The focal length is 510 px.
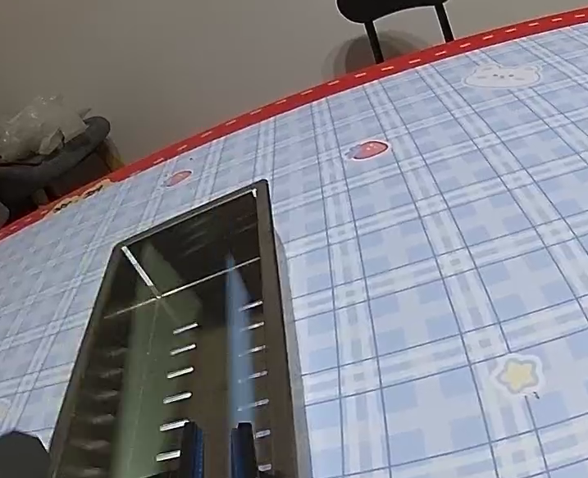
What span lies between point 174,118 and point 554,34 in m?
1.006

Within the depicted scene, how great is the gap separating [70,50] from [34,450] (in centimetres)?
123.5

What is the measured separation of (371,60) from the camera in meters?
1.175

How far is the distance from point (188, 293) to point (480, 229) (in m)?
0.160

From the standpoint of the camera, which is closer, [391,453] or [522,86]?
[391,453]

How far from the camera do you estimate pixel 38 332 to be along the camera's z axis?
0.318 metres

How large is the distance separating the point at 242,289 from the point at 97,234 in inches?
8.31

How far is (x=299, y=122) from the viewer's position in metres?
0.429

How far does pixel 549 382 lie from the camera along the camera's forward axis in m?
0.156

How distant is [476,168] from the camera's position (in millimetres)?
276

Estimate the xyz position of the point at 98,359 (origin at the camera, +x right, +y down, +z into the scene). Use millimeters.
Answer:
(-86, 52, 206)

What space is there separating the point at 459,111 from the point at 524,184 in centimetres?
11.0

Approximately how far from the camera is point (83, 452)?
0.166 meters

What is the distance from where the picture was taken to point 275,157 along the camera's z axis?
38.9 cm

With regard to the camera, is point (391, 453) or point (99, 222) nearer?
point (391, 453)

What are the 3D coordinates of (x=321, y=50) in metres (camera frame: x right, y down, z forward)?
(0.078, -0.455, 1.161)

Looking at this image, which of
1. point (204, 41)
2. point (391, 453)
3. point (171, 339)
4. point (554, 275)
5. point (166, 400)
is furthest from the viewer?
point (204, 41)

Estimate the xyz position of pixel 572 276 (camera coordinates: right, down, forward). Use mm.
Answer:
(117, 12, 188)

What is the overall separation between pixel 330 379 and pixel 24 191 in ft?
3.192

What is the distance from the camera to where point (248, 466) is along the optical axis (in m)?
0.098

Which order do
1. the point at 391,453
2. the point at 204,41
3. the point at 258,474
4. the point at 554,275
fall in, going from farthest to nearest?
the point at 204,41 → the point at 554,275 → the point at 391,453 → the point at 258,474

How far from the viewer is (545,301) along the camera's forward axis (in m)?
0.184

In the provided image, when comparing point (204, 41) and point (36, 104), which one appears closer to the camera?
point (36, 104)
